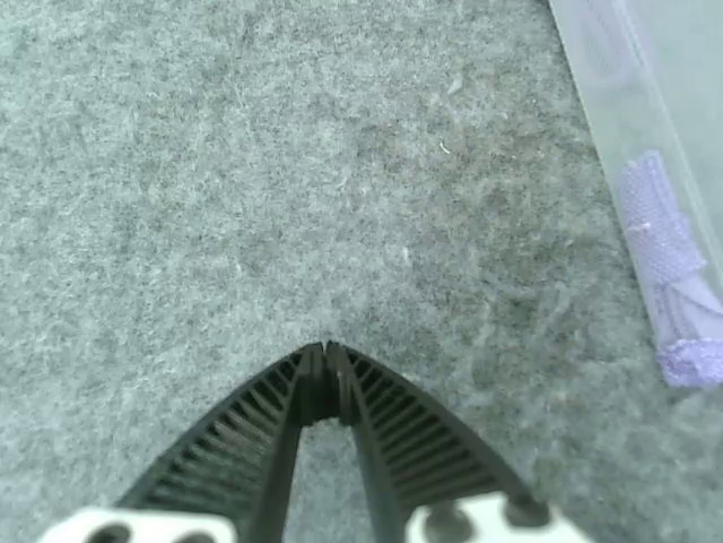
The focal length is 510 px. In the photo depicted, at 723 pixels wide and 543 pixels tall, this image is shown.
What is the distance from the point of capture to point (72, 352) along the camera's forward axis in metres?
0.151

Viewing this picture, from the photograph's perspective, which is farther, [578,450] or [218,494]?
[578,450]

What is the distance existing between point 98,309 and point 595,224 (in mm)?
155

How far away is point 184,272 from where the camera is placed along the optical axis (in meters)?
0.156

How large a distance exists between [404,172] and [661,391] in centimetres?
10.2

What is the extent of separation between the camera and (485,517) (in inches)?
2.84

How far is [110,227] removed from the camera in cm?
15.7

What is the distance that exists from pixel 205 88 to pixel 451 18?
0.280 feet

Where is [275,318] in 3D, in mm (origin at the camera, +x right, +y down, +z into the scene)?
(-23, 16, 154)

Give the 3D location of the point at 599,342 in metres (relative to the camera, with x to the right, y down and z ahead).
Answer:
(0.075, 0.023, 0.157)

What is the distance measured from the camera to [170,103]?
0.165 m

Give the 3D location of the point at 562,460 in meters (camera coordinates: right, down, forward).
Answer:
(0.061, 0.057, 0.151)

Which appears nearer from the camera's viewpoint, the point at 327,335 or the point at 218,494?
the point at 218,494

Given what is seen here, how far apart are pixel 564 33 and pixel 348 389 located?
14.4 centimetres

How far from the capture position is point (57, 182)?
0.522 feet

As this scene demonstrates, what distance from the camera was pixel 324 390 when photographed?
0.121 m

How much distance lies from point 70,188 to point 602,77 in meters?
0.174

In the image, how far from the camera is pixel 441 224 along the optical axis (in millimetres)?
161

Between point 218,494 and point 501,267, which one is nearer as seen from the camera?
point 218,494

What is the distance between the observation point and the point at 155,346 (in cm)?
15.2
